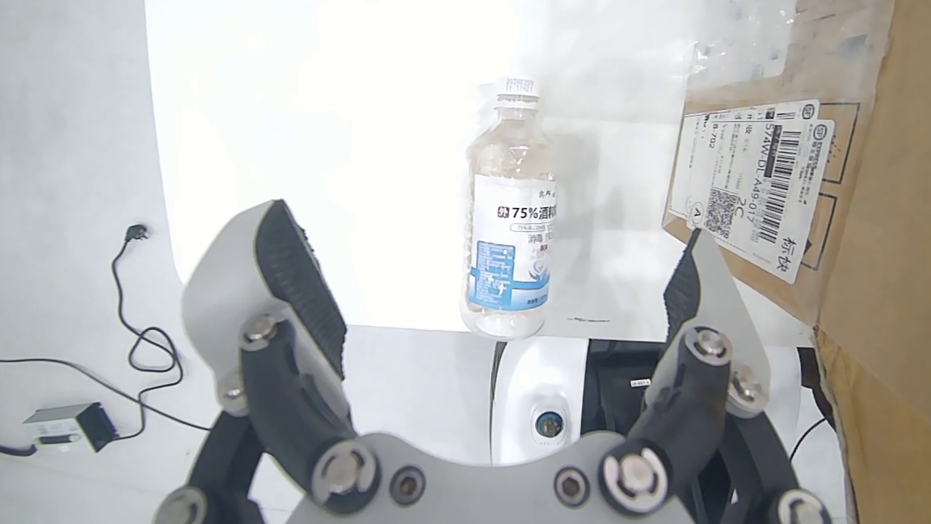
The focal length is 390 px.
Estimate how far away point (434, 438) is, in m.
1.094
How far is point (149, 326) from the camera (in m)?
1.017
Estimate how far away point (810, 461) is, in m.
1.134
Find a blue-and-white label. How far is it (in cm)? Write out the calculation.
Position in the image: (512, 217)
Endpoints: (507, 309), (516, 179)
Size in pixels = √((516 - 507)² + (309 - 179)²) = 130 px
Real size ≈ 8.8 cm
Depth = focal length × real size / size in pixels = 390 × 8.8 / 130 = 26.4 cm
